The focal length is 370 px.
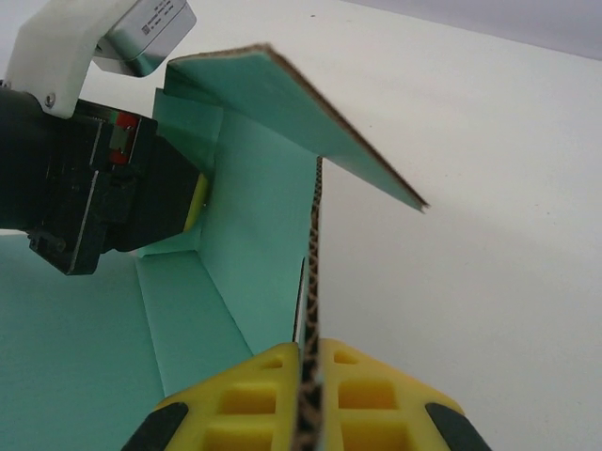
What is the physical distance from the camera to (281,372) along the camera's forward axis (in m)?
0.076

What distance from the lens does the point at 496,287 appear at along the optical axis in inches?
9.23

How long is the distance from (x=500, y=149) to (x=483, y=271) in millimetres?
122

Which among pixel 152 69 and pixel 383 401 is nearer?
pixel 383 401

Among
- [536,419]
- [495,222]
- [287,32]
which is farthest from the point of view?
[287,32]

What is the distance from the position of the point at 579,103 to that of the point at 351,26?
0.249 m

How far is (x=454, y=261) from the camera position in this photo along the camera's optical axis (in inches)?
9.70

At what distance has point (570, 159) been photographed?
297 millimetres

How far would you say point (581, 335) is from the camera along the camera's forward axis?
0.216 meters

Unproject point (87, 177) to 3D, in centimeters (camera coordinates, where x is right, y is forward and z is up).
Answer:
(-7.9, 13.5, 1.8)

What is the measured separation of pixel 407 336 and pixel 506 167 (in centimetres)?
17.0

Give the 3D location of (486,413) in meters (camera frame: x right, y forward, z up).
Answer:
(0.098, 0.193, -0.101)

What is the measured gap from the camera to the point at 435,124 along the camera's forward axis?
32.5cm

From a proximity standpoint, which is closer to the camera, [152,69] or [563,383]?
[152,69]

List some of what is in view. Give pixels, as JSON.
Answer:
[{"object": "paper box", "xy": [254, 235]}]

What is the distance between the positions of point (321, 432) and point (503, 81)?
40.0 cm

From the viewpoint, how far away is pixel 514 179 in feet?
0.940

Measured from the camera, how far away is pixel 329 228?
26.4cm
